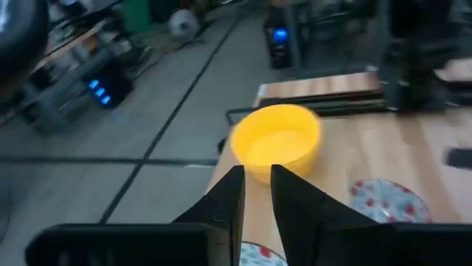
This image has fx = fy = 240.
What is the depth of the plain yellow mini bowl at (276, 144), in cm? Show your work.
True size ≈ 11.4 cm
Edges: (233, 153), (321, 133)
Size in the image = √((321 − 233)² + (153 − 133)²) = 90 px
Depth = focal length × true size / size in the image = 240 × 11.4 / 90 = 30.4 cm
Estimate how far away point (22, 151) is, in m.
2.952
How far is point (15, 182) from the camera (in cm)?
247.8
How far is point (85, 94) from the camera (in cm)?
328.3
